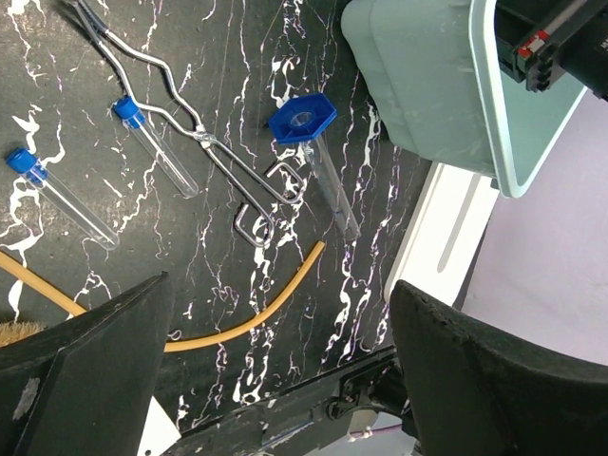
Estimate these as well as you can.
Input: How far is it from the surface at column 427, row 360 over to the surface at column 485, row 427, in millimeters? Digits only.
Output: 31
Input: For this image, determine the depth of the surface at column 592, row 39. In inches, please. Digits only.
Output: 11.4
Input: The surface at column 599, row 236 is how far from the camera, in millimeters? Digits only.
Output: 665
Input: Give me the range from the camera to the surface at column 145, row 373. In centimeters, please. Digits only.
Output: 11.9
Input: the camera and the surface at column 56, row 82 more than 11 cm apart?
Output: Yes
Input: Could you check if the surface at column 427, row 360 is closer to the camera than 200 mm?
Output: Yes
